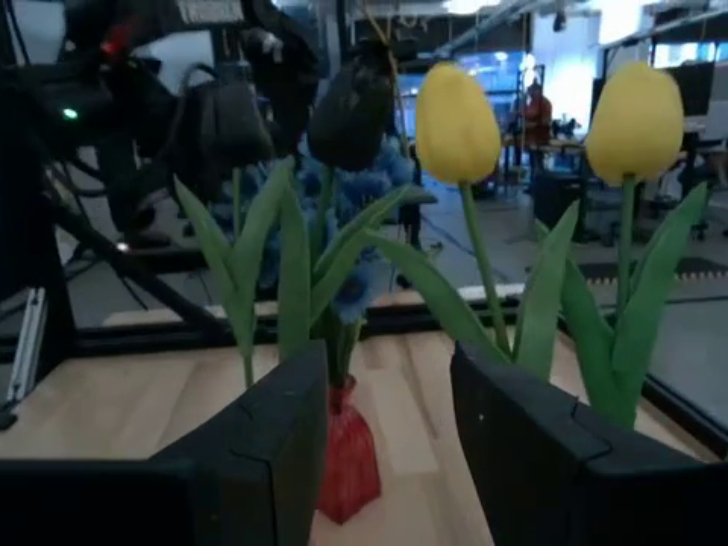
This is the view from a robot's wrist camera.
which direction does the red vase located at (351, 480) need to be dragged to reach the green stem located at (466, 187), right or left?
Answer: right
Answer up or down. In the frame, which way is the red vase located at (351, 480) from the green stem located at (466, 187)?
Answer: down
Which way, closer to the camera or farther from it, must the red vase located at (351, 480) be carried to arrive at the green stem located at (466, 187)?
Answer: closer
